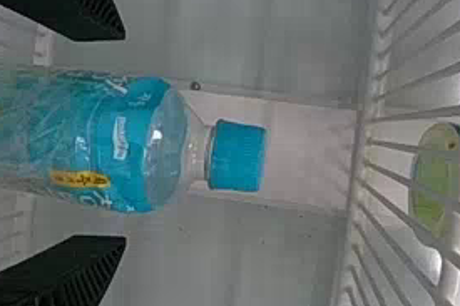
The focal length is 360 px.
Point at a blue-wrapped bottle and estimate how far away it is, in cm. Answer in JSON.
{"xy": [87, 137], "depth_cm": 14.3}
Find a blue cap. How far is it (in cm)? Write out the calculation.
Pixel: (236, 161)
Edges: (233, 190), (241, 124)
Span in the image = sqrt((241 - 233)**2 + (190 - 124)**2) = 66 px
Physical span ~ 2.9 cm
Depth = focal length * physical span / span in the image = 360 * 2.9 / 66 = 15.8 cm
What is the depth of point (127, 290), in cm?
33.1
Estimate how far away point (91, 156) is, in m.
0.143
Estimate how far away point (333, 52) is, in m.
0.308
